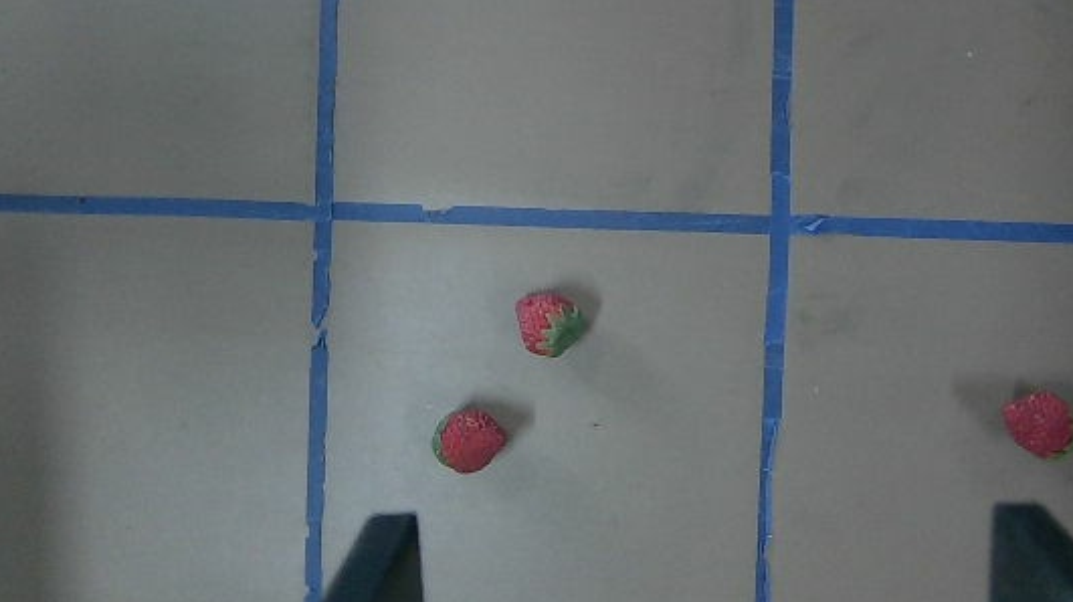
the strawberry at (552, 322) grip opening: 3.4 cm
